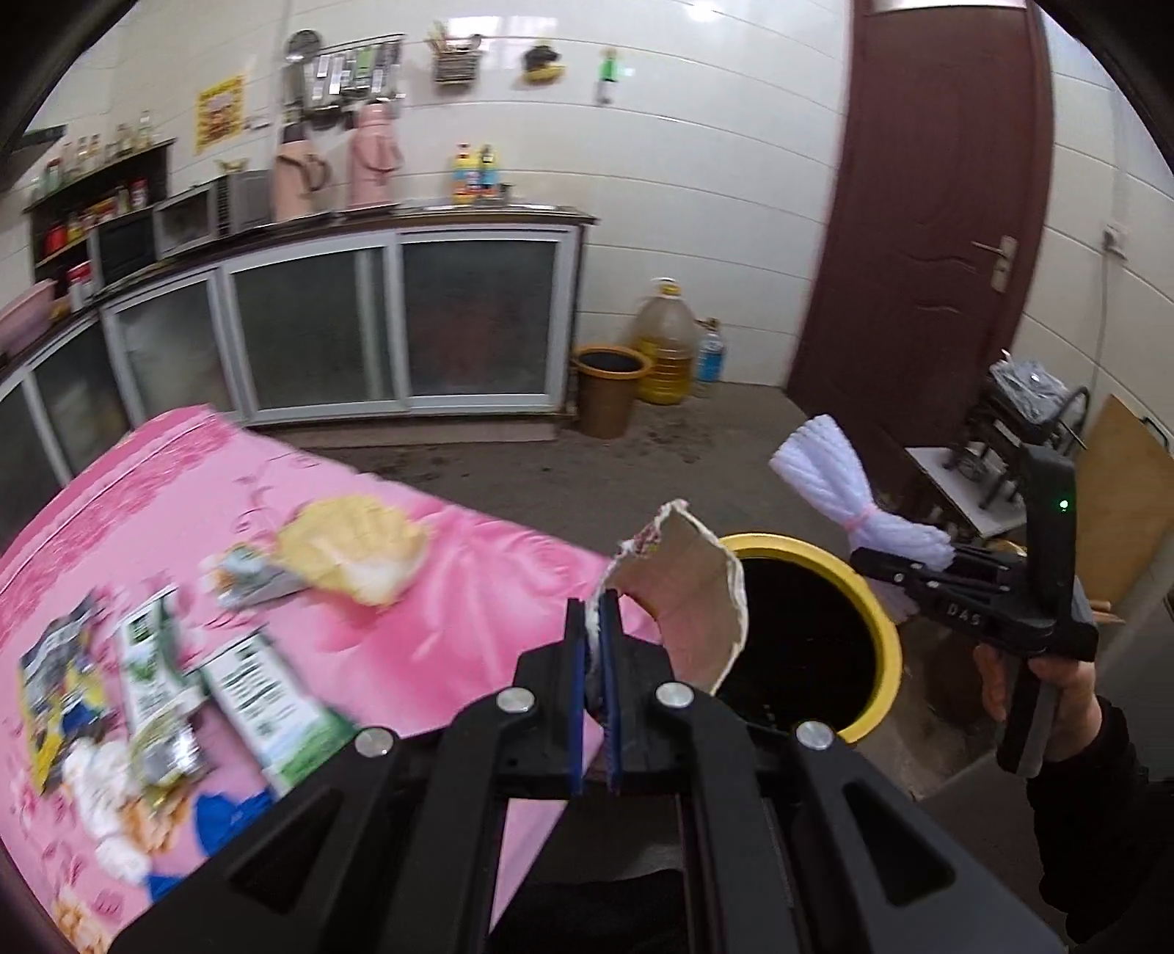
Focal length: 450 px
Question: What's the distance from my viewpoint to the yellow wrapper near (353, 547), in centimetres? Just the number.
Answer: 36.8

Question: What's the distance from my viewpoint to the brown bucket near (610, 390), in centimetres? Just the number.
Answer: 143.9

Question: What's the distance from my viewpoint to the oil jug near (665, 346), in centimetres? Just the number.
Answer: 168.8

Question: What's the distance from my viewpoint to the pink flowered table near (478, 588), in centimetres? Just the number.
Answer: 34.5

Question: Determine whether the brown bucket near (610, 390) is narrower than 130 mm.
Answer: Nope.

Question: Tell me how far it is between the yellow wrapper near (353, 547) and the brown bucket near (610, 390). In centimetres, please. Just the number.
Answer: 117.9

